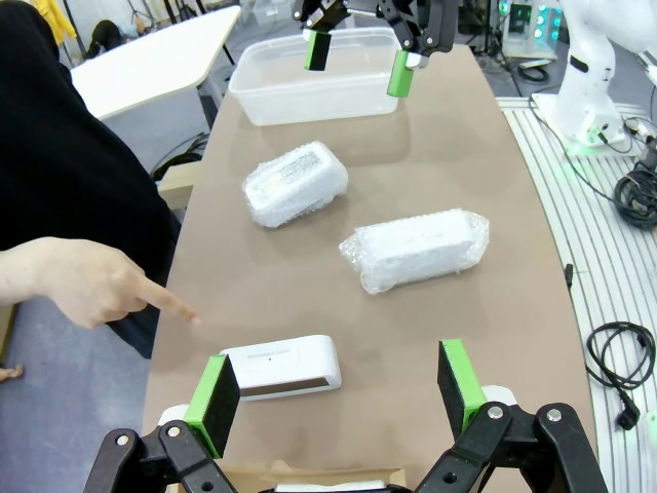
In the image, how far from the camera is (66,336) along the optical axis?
160.8 cm

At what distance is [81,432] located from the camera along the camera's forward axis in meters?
1.324

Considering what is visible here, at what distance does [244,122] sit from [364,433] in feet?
2.055

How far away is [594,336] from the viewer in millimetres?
520

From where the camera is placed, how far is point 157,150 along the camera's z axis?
2219 mm

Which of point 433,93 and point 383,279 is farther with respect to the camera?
point 433,93

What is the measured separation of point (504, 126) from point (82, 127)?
2.440 ft

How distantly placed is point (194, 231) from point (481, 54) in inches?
94.28

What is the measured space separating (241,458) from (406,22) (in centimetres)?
48.6

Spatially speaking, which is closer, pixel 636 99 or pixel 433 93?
pixel 433 93

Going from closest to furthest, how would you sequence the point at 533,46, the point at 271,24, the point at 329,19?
1. the point at 329,19
2. the point at 533,46
3. the point at 271,24

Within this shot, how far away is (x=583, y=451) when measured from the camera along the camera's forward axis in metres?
0.070

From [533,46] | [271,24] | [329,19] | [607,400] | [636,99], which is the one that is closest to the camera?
[329,19]

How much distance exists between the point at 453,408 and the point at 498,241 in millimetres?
444

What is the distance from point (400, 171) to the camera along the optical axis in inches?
23.56

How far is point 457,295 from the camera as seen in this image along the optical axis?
0.474 metres

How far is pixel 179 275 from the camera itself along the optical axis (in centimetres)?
55.6

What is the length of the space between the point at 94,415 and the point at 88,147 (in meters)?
1.450

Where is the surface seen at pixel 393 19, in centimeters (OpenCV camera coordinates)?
(4.7, -17.6, 24.0)

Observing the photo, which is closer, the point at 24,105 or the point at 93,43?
the point at 24,105

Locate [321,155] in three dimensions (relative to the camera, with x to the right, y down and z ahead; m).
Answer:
(-0.015, -0.145, 0.546)

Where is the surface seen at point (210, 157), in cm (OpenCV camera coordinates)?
(-23.7, -18.7, 69.3)

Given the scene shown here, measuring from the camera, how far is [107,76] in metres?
1.098
